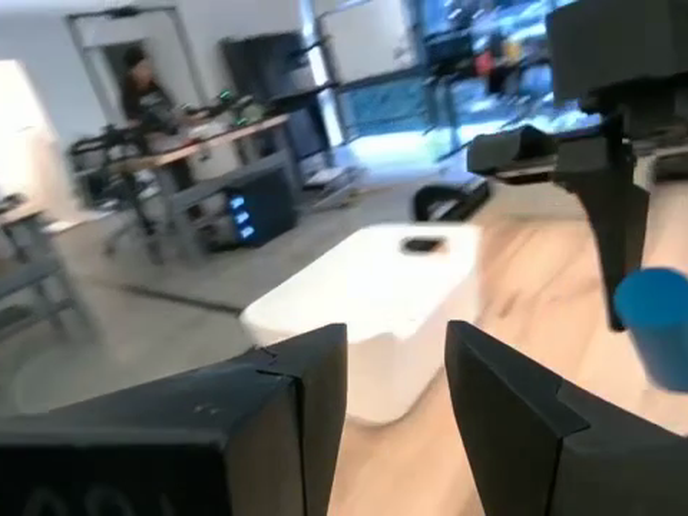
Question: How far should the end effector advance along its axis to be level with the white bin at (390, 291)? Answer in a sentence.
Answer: In the pointing direction, the distance still to close between the jaws and the white bin at (390, 291) is 38.0 centimeters.

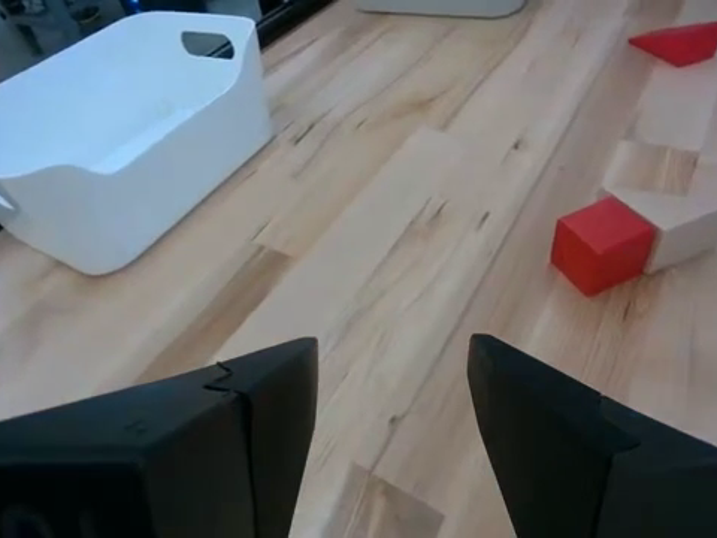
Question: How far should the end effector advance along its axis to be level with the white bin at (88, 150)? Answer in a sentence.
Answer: In the pointing direction, the distance still to close between the jaws and the white bin at (88, 150) is 30.0 centimeters.

